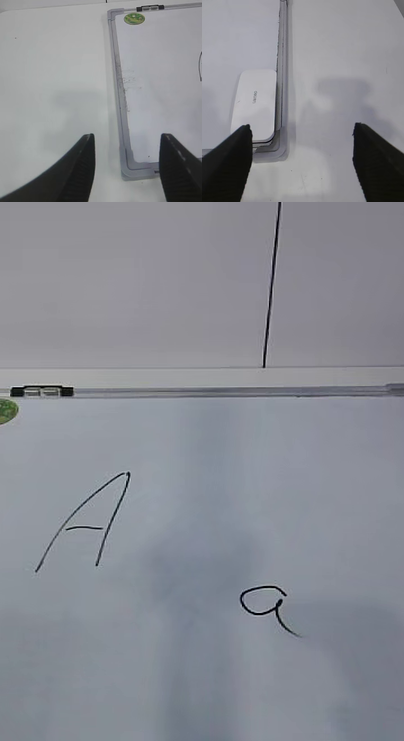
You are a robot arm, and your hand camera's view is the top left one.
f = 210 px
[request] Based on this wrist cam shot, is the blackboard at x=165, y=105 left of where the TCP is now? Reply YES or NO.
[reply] NO
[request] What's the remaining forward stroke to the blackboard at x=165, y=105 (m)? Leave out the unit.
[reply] 0.240
